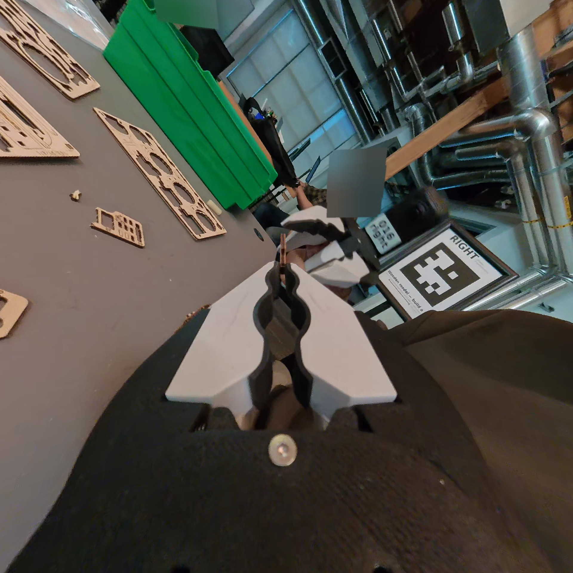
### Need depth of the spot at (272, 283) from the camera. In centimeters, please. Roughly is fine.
Looks like 12 centimeters.

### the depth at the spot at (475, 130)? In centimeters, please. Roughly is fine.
Approximately 227 centimeters.

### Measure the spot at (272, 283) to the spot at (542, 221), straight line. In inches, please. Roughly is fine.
Roughly 128 inches.

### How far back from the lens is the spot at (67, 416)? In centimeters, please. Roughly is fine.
I'd say 10 centimeters.

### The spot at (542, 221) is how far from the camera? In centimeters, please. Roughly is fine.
The camera is 224 centimeters from the spot at (542, 221).

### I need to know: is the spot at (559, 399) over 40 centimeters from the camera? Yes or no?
no

